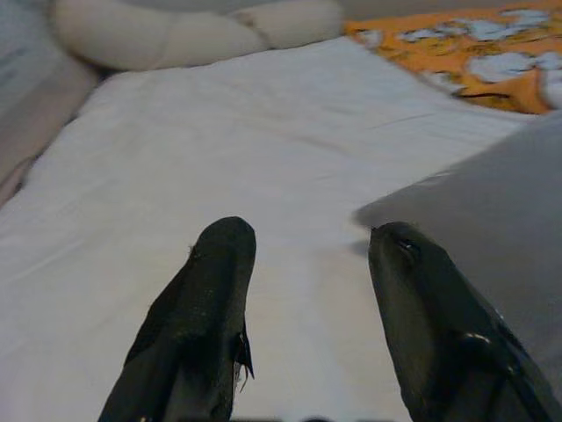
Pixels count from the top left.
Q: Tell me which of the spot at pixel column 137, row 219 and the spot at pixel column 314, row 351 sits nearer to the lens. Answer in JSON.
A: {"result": "spot at pixel column 314, row 351"}
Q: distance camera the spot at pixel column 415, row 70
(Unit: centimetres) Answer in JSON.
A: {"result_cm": 75.5}
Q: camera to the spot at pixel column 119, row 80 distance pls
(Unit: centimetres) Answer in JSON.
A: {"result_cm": 89.2}
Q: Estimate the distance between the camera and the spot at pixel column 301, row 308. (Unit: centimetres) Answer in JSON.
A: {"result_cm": 31.8}
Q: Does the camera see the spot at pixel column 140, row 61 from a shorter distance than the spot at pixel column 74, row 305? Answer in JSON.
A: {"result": false}
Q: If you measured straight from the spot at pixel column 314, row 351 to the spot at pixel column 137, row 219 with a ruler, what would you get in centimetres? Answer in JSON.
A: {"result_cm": 27.3}
